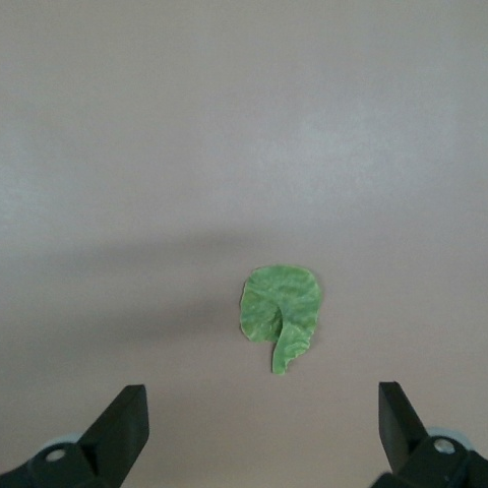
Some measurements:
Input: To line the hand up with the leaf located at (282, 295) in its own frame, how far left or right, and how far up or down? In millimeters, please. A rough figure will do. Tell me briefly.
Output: Go 3 millimetres right and 47 millimetres down.
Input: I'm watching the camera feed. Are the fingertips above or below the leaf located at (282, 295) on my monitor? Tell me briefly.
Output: The fingertips appear below the leaf located at (282, 295) in the frame.
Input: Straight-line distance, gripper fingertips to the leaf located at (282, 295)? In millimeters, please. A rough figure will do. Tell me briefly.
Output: 355 millimetres in a straight line.
